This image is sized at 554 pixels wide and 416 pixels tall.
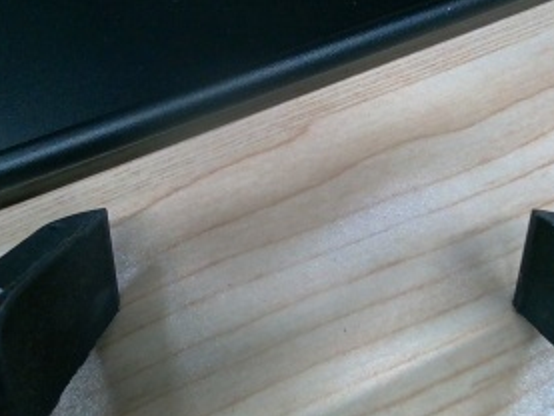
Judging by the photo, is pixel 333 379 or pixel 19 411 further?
pixel 333 379

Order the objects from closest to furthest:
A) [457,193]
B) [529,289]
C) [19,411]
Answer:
[19,411], [529,289], [457,193]

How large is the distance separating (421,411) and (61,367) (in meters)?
0.082

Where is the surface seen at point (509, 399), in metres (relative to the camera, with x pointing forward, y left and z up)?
(0.109, -0.058, -0.048)

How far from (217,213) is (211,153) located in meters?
0.021

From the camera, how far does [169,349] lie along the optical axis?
112 millimetres

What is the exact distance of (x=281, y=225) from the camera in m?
0.125

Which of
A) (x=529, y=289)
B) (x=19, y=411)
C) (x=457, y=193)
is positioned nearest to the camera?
(x=19, y=411)

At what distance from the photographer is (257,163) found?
13.4cm

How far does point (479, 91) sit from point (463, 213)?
0.156ft

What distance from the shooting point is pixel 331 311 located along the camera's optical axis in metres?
0.115

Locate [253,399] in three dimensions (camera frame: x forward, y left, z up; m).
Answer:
(0.107, 0.006, -0.047)

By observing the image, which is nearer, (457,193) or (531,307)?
(531,307)

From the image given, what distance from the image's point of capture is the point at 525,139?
138 mm

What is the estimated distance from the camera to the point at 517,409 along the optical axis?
10.8 centimetres

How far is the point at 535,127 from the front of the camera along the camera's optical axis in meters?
0.140

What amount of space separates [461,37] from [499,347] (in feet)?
0.355

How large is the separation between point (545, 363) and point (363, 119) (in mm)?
84

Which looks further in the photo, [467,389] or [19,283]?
[467,389]

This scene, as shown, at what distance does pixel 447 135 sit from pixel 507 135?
1.9cm

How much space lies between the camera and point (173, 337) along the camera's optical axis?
0.113 meters

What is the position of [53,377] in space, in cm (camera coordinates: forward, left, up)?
(7.2, 3.8, -2.8)

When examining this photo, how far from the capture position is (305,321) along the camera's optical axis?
114 millimetres
